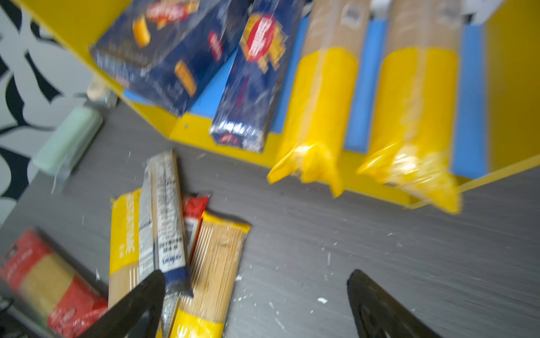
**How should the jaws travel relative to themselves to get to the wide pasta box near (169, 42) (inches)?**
left by 4.1 inches, up by 4.5 inches and forward by 8.1 inches

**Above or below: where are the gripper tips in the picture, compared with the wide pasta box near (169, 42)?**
below

